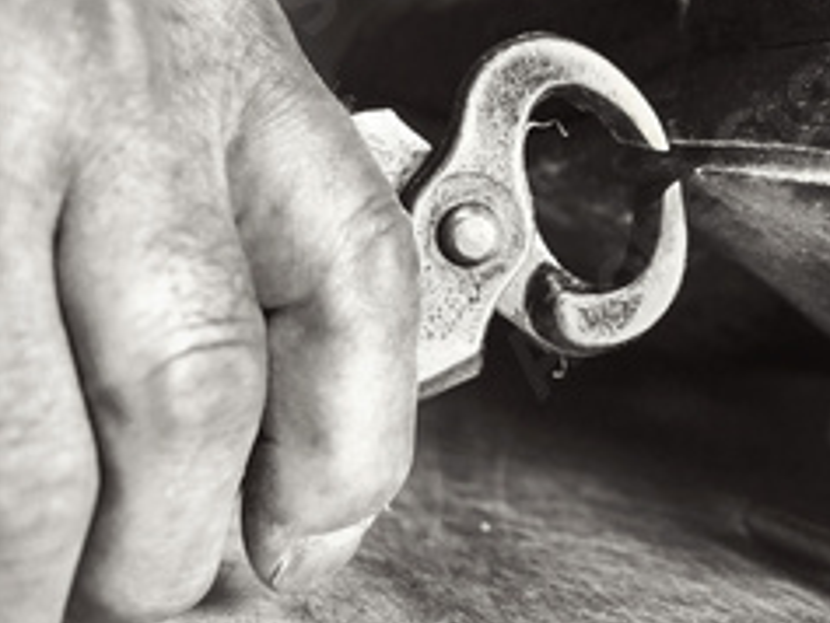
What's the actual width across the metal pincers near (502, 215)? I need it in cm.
4.4
